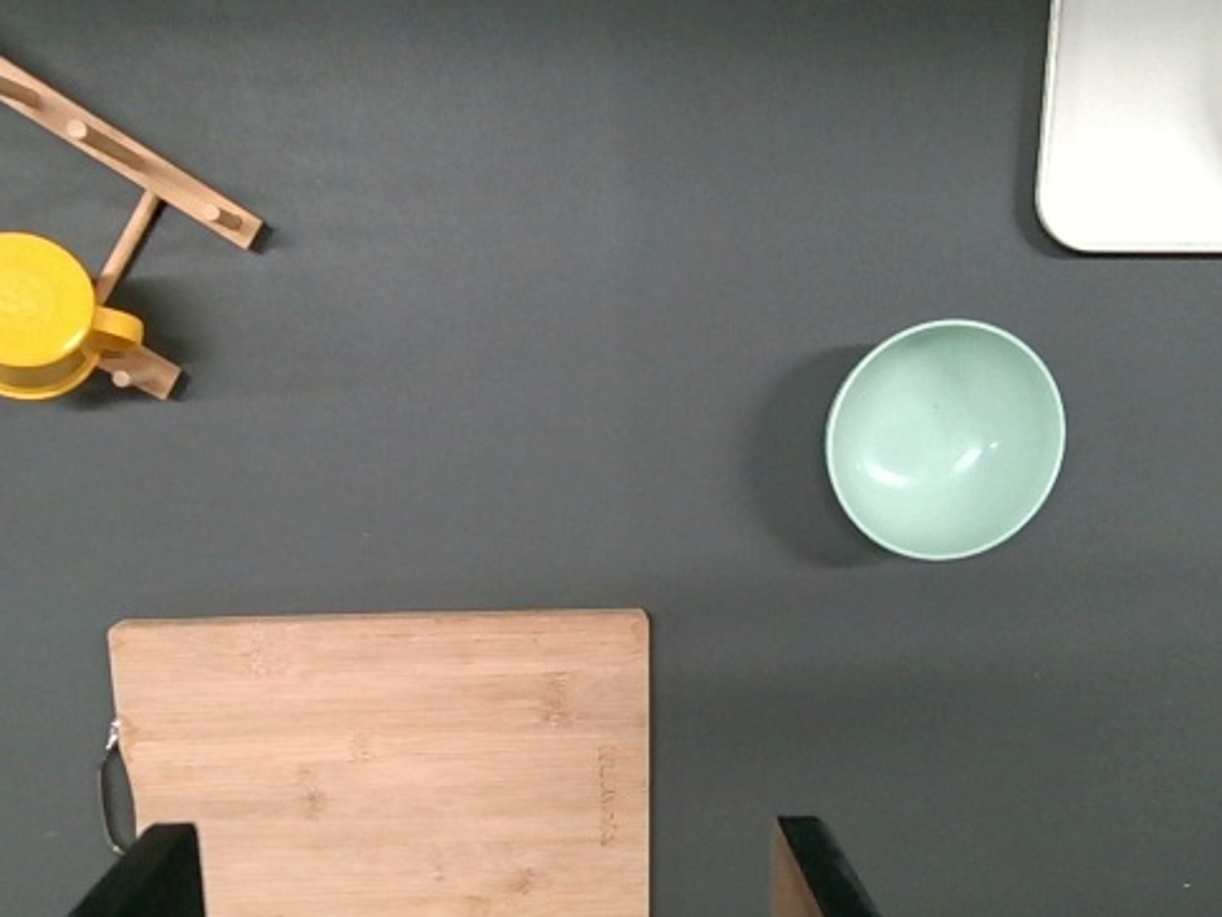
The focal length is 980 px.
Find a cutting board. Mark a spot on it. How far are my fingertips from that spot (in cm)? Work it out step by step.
Where the fingertips would meet: at (491, 883), depth ≈ 16.4 cm
Cutting board: at (412, 791), depth ≈ 61.4 cm
Ahead = object depth - fingertip depth = 61.4 - 16.4 = 45.0 cm
Right of the fingertips ≈ -7.8 cm
Down from the fingertips ≈ 11.3 cm
Straight-line distance = √(ahead² + right² + down²) = √(45.0² + (-7.8)² + 11.3²) = 47.0 cm
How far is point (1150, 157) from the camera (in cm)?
56.7
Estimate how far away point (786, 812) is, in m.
0.637
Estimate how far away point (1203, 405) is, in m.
0.597
